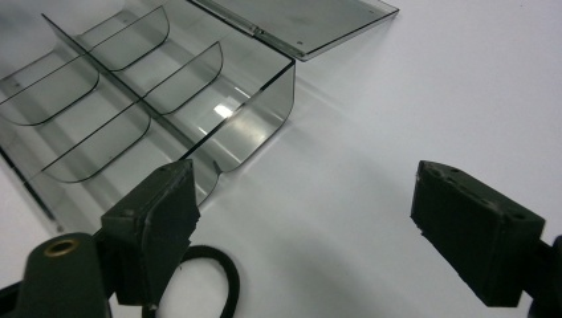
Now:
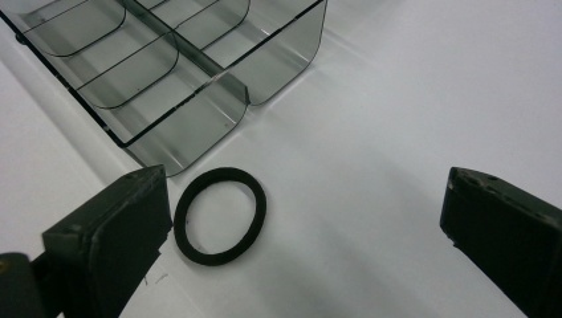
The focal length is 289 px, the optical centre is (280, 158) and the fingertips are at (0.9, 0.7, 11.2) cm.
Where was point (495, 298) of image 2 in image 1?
out of view
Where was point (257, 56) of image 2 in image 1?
[230, 124]
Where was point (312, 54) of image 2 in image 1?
[286, 113]
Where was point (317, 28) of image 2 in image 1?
[289, 91]
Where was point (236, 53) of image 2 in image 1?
[209, 110]
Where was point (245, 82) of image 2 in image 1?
[216, 155]
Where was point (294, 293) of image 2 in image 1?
out of view
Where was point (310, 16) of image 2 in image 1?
[279, 83]
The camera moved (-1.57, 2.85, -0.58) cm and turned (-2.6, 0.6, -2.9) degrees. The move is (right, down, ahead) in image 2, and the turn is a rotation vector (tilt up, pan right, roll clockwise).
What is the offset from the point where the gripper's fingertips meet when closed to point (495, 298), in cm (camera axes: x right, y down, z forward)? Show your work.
Same point in image 1: out of view, so can't triangulate
Depth by eye ≈ 12.4 cm
Right of the camera = (x − centre x) × depth / focal length = (495 − 280) × 12.4 / 289 = 9.2 cm
Down from the camera = (y − centre y) × depth / focal length = (298 − 158) × 12.4 / 289 = 6.0 cm
Offset = (right, down, depth) − fingertips = (9.2, 6.0, 12.4) − (0.9, 0.7, 11.2) = (8.3, 5.3, 1.2) cm
Would the fingertips close on that exact spot? no
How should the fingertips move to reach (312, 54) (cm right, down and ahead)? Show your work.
Same point in image 1: (286, 113)
Lens distortion: small
With the camera's turn undone = (286, 113) rotated by (2.6, -0.6, 2.9) degrees = (286, 100)
Shift in y = 100 − 54 = 46 px
Pixels from centre = 100 − 158 = -58 px
Depth = (focal length × move down − pixels from centre × move ahead) / shift = (289 × 2.85 − (-58) × (-0.58)) / 46 = (823.65 − 33.64) / 46 = 790.01 / 46 = 17.2 cm
Right of the camera = (x − centre x) × depth / focal length = (312 − 280) × 17.2 / 289 = 1.9 cm
Down from the camera = (y − centre y) × depth / focal length = (54 − 158) × 17.2 / 289 = -6.2 cm
Offset = (right, down, depth) − fingertips = (1.9, -6.2, 17.2) − (0.9, 0.7, 11.2) = (1.0, -6.9, 6.0) cm
Would the fingertips close on that exact spot? no
